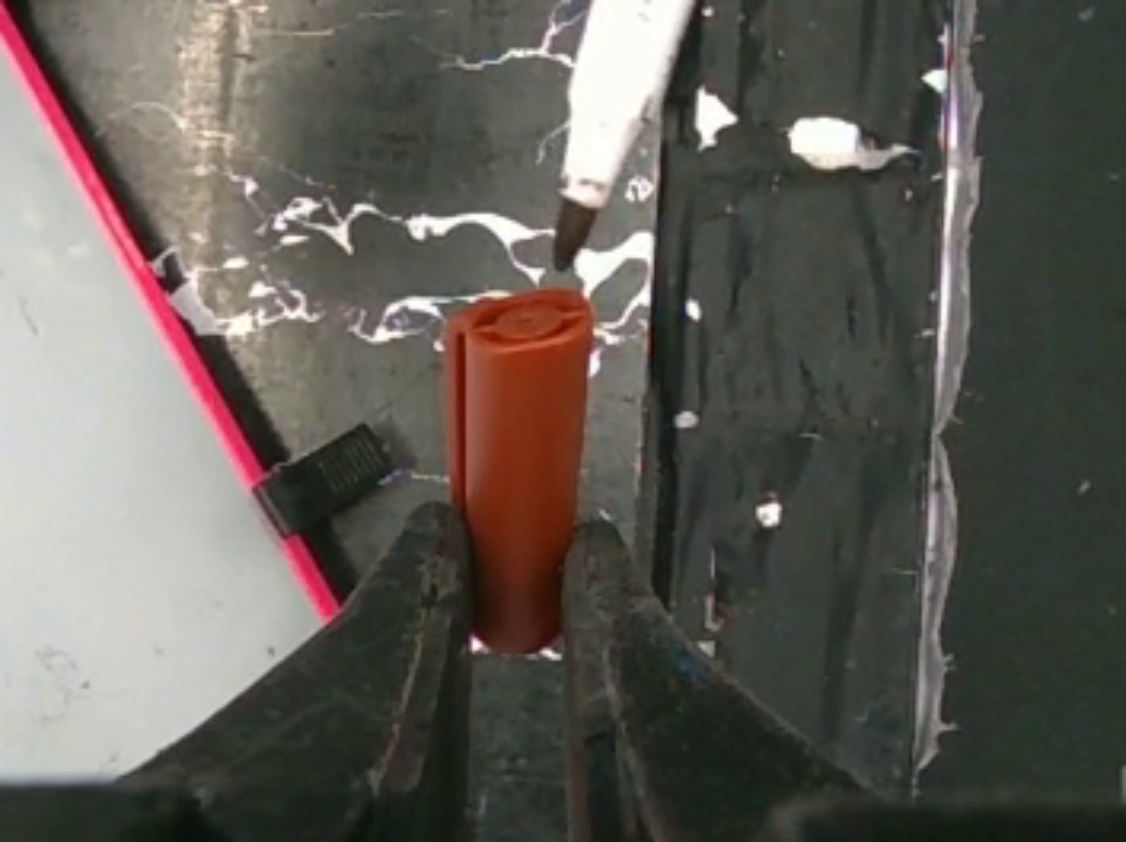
camera to the small reddish-brown marker cap seen at 518,339 distance pls
[metres] Just the number.
=> 0.12
